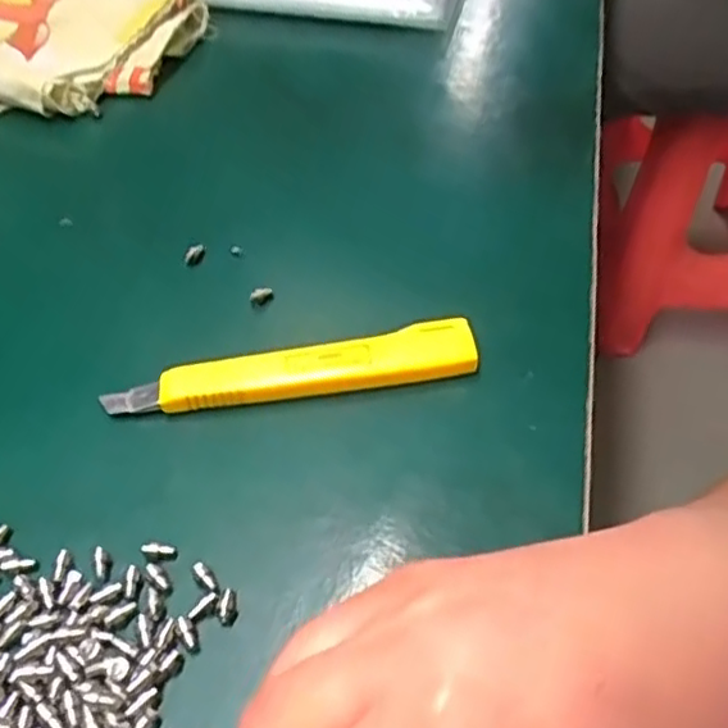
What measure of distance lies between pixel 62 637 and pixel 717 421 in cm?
132.2

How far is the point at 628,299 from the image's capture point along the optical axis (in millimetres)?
1178

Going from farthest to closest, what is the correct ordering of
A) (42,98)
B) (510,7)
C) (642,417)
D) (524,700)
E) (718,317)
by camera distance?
(642,417) > (718,317) > (510,7) > (42,98) > (524,700)

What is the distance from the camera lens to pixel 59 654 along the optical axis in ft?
0.725

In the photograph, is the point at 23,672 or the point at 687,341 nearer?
the point at 23,672

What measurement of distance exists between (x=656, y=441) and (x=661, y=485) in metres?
0.109

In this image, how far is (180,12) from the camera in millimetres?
437

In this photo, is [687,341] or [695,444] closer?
[687,341]

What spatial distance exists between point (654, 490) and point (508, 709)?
1.422 m

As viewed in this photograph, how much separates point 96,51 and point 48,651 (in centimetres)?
32.2

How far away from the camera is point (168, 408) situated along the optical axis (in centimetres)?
27.5

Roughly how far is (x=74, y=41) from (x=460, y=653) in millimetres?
392

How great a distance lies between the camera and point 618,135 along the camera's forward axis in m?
1.331

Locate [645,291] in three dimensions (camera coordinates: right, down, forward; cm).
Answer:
(42.1, -10.8, 115.9)

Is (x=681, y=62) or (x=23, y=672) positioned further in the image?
(x=681, y=62)

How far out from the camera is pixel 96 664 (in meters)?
0.219

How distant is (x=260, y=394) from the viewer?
276 mm

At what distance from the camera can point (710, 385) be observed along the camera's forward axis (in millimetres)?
1287

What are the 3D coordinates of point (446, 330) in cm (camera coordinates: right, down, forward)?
(3.0, -1.2, 28.5)

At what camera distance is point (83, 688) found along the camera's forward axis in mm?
216

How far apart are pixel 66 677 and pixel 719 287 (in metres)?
1.097

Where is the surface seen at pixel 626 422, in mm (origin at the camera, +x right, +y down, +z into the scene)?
(467, 104, 1382)

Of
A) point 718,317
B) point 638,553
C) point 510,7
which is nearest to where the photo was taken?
point 638,553
